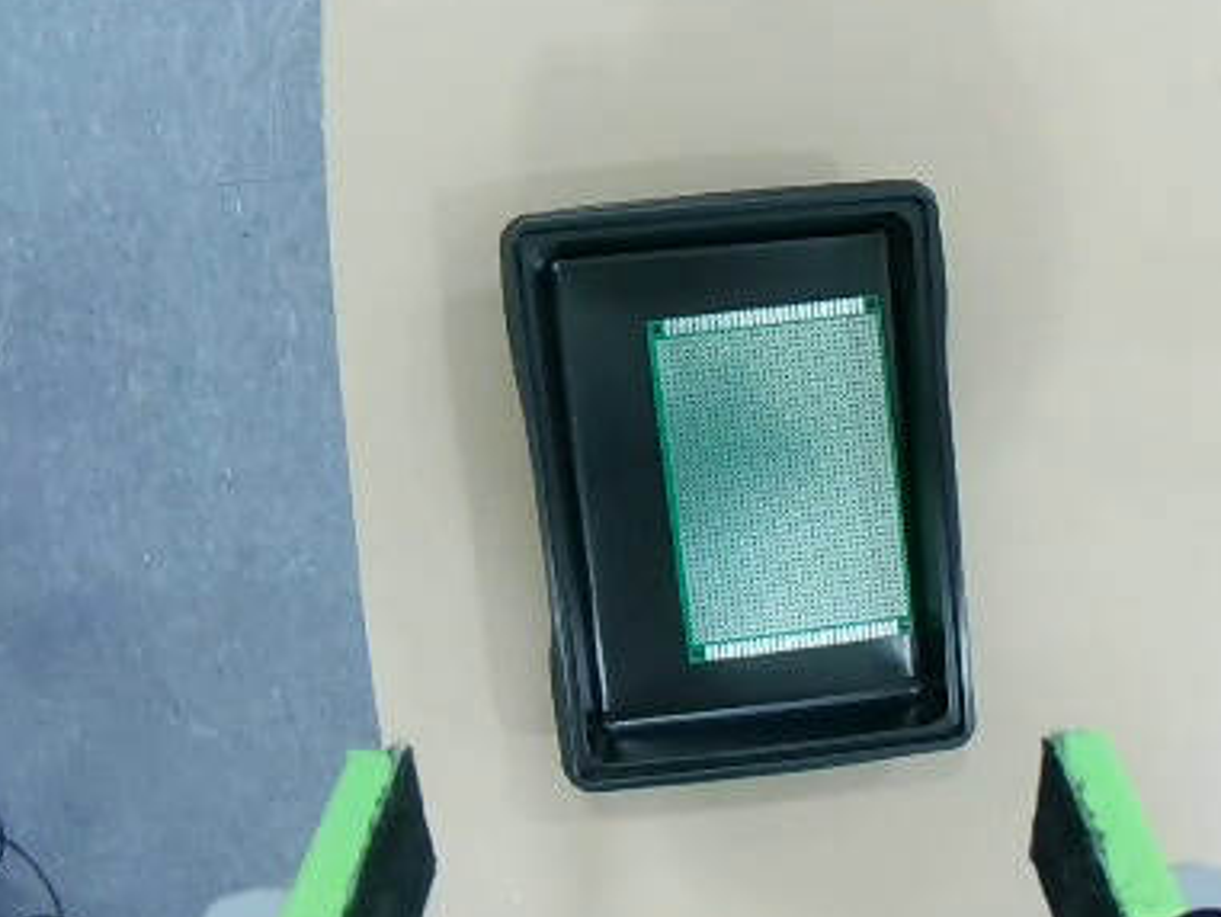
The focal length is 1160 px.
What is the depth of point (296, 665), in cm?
127.7
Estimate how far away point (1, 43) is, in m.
1.176
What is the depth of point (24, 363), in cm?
121.8
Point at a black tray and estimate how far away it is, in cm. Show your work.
Location: (620, 277)
Edge pixels: (714, 198), (775, 772)
Apparent span = sqrt((775 - 714)^2 + (772 - 198)^2) = 577 px
True span: about 19.0 cm
Depth = focal length * true span / apparent span = 1160 * 19.0 / 577 = 38.2 cm
